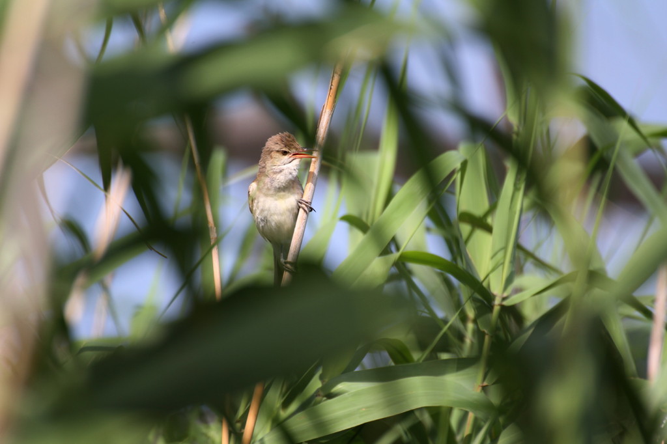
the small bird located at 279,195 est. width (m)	0.059
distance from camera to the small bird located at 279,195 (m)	0.874
